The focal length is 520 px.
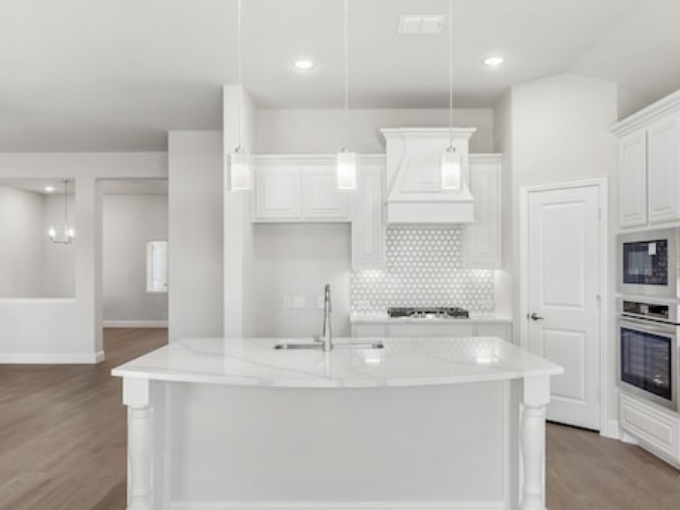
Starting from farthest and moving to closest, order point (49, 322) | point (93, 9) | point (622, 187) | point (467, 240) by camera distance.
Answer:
point (49, 322)
point (467, 240)
point (622, 187)
point (93, 9)

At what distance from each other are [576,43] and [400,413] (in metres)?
2.84

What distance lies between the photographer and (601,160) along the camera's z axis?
13.2 feet

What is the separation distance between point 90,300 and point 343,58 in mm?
4976

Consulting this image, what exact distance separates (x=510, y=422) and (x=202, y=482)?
1600 mm

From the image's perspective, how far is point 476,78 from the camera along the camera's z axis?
431cm

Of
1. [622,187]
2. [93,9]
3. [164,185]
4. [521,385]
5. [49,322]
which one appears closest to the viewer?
[521,385]

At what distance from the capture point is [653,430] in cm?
352

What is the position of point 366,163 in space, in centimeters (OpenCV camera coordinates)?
(24, -85, 478)

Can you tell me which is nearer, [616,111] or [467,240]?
[616,111]

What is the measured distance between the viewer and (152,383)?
2504 mm

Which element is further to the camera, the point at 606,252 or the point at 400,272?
the point at 400,272

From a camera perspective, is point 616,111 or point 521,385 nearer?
point 521,385

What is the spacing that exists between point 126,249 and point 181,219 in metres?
5.94

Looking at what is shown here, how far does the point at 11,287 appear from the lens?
10313 mm

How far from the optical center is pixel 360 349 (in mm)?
2813

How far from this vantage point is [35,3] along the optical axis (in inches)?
120

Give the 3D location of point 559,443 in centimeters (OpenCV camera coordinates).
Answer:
(164, 140, 384)

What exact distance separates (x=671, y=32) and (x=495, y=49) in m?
1.09

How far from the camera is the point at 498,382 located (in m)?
2.63

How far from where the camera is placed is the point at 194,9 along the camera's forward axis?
3.15 metres

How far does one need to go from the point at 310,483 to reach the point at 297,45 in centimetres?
284

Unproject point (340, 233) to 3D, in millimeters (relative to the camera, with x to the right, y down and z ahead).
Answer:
(10, -216, 5179)
